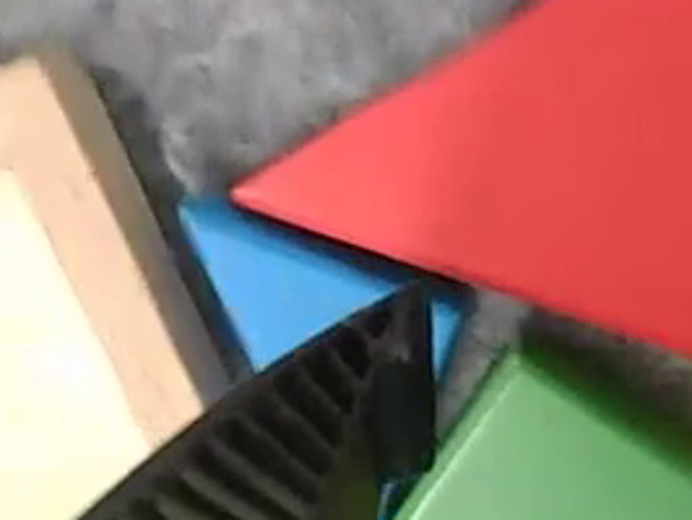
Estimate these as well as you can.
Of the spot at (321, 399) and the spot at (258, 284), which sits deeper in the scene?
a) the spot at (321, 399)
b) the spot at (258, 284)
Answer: b)
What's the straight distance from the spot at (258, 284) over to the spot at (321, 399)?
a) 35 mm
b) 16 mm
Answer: a)
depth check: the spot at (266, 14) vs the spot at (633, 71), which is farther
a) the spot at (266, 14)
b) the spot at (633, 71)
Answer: a)
